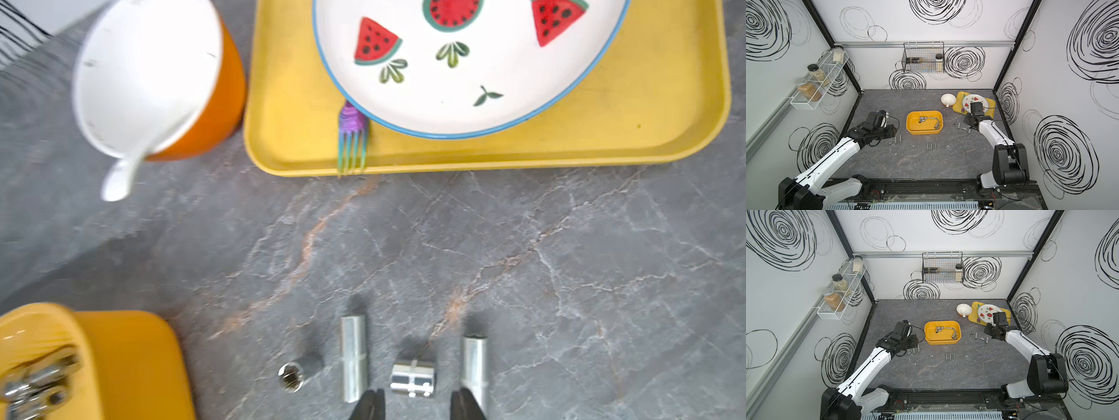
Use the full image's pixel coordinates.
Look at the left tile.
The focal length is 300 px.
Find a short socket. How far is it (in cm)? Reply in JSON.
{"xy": [412, 378], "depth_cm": 17.6}
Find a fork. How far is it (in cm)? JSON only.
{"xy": [352, 144], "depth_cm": 21.5}
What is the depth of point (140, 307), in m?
0.241
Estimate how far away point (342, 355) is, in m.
0.190
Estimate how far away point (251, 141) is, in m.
0.225
